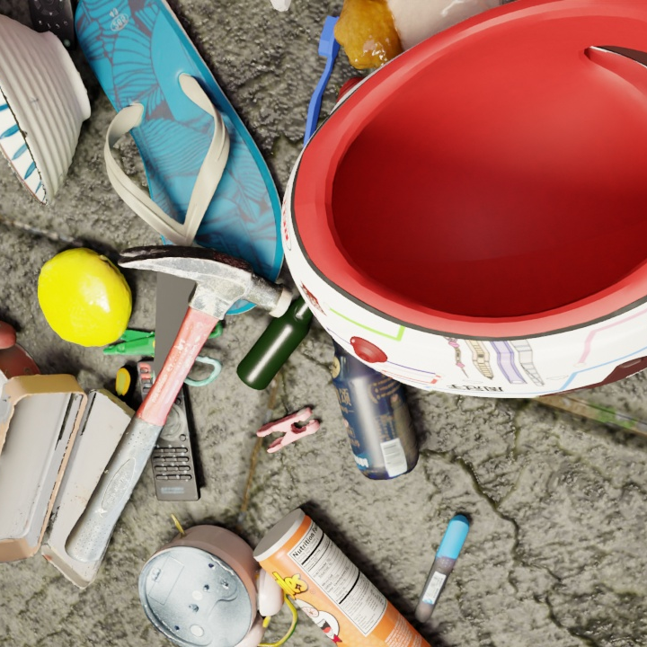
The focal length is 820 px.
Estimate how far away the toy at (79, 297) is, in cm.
75.3
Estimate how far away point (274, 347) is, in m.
0.694
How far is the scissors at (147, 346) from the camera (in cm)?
75.7
